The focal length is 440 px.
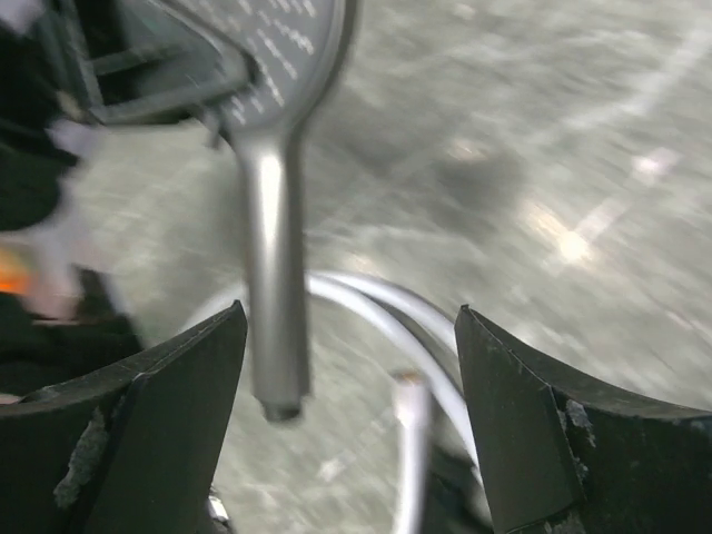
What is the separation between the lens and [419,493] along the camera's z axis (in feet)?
0.95

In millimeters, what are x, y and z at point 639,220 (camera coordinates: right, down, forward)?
(161, -26, 253)

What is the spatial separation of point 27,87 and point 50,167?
52 millimetres

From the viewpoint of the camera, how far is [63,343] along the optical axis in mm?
415

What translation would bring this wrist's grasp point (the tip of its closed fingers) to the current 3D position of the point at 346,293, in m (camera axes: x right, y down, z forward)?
(-0.008, 0.002, 0.172)

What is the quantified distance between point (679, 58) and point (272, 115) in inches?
9.46

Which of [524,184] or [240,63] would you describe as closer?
[240,63]

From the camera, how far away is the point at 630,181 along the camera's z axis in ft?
0.85

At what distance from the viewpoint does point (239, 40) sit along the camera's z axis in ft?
0.62

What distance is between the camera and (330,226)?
0.36 metres

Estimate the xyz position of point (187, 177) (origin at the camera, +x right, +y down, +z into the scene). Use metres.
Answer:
(-0.189, -0.093, 0.465)

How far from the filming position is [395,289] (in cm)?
31.7

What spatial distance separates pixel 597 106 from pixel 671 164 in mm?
56

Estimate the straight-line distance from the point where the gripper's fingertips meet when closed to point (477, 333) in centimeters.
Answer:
4.7

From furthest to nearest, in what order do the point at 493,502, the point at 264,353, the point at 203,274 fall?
the point at 203,274, the point at 264,353, the point at 493,502

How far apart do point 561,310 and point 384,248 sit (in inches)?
5.19

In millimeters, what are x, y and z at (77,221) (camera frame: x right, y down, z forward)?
(-375, -56, 565)

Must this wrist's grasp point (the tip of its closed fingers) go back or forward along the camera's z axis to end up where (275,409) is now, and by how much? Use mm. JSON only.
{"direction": "forward", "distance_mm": 69}

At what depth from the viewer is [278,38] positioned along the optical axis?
177 millimetres

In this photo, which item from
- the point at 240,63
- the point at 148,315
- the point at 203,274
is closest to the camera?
the point at 240,63

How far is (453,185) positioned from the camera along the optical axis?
0.31 m

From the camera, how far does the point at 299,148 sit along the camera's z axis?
20.5 cm

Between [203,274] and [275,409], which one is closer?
[275,409]

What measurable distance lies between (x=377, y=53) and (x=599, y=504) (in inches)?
14.41

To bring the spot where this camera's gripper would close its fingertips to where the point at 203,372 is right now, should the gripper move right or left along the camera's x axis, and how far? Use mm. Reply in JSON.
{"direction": "left", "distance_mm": 36}

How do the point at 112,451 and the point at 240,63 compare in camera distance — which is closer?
the point at 112,451

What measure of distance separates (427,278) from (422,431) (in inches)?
4.17
